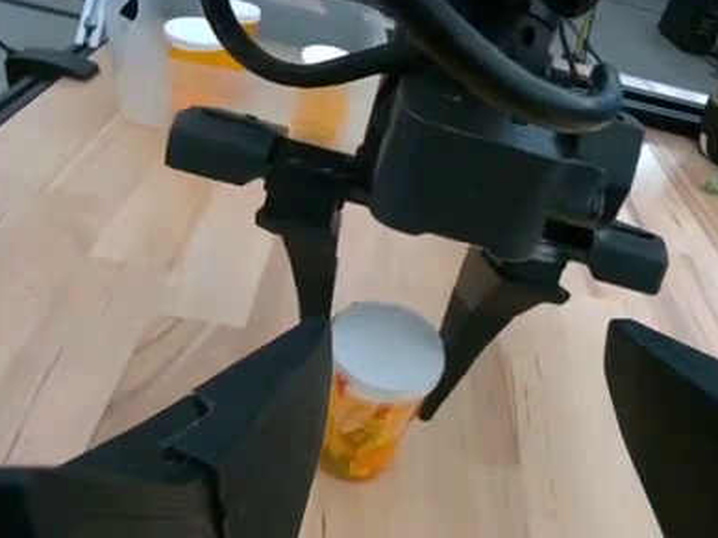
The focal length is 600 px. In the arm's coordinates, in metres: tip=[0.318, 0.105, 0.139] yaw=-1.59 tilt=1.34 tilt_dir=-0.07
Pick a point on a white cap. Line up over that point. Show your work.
White cap: at (389, 348)
Going straight down, the gripper lands: below the image
Gap right in the image: about -0.004 m
Gap up in the image: about 0.091 m
Image right, in the arm's axes = (cos(yaw), sin(yaw)) = (cos(-1.59), sin(-1.59)) = (-0.019, -1.000)
Image up, in the arm's axes = (-sin(yaw), cos(yaw)) = (1.000, -0.019)
Move = gap right * image right + gap up * image up = -0.004 * (-0.019, -1.000) + 0.091 * (1.000, -0.019) = (0.091, 0.002) m
Target = tip + move = (0.318, 0.105) + (0.091, 0.002) = (0.409, 0.107) m
Length of the move = sqrt(0.091^2 + 0.002^2) = 0.091 m
Lined up before the move (within 0.02 m)? 0.091 >= 0.02, so no
